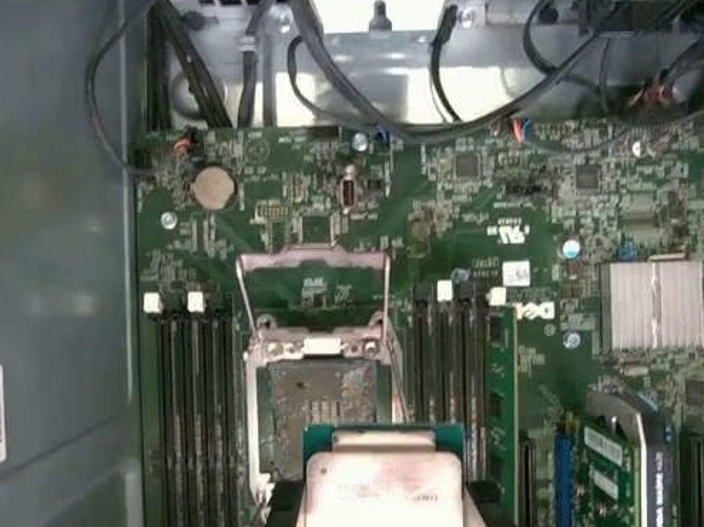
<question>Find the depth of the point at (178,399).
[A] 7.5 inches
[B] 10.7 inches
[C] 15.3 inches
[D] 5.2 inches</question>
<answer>B</answer>
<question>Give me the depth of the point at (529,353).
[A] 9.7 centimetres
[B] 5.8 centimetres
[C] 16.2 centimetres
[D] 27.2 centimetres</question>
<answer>D</answer>
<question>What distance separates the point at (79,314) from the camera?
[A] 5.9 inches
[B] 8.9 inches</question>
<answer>B</answer>
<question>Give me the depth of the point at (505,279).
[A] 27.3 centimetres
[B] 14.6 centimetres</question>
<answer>A</answer>
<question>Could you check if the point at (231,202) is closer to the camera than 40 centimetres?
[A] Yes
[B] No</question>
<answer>A</answer>
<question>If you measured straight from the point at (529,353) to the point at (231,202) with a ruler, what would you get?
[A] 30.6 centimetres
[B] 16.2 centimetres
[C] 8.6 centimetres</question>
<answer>B</answer>
